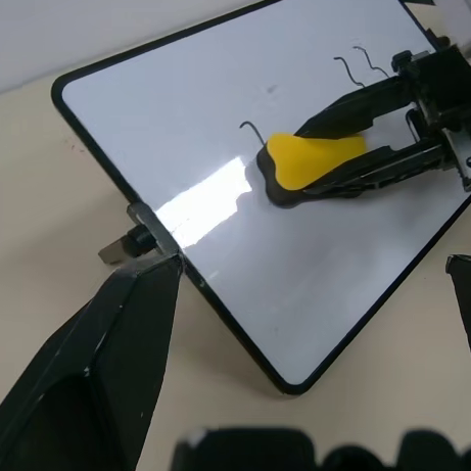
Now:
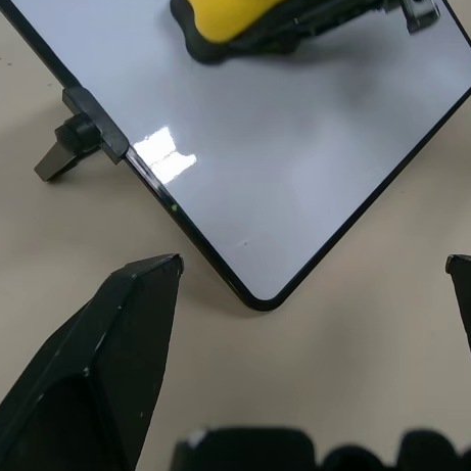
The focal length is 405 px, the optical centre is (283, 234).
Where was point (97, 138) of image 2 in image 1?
[153, 245]
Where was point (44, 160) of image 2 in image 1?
[108, 248]
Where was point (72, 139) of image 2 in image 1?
[132, 246]
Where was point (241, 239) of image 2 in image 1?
[273, 327]
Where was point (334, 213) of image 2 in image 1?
[360, 299]
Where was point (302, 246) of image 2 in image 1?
[330, 332]
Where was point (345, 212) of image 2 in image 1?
[371, 297]
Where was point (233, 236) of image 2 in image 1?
[266, 324]
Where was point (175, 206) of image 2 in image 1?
[215, 300]
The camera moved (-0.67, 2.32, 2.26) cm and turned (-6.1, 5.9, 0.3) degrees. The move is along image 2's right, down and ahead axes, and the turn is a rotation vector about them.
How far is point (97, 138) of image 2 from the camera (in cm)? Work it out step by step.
In image 1: (153, 245)
Lens distortion: small
Without the rotation = (153, 245) rotated by (6.1, -5.9, -0.3) degrees = (105, 202)
Shift in y = 202 − 138 = 64 px
Pixels from centre = 202 − 234 = -32 px
Depth = (focal length × move down − pixels from centre × move ahead) ÷ shift = (405 × 2.32 − (-32) × 2.26) ÷ 64 = (939.6 − (-72.32)) ÷ 64 = 1011.92 ÷ 64 = 15.8 cm
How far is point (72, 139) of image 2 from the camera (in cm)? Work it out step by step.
In image 1: (132, 246)
Lens distortion: small
Without the rotation = (132, 246) rotated by (6.1, -5.9, -0.3) degrees = (82, 203)
Shift in y = 203 − 139 = 64 px
Pixels from centre = 203 − 234 = -31 px
Depth = (focal length × move down − pixels from centre × move ahead) ÷ shift = (405 × 2.32 − (-31) × 2.26) ÷ 64 = (939.6 − (-70.06)) ÷ 64 = 1009.66 ÷ 64 = 15.8 cm
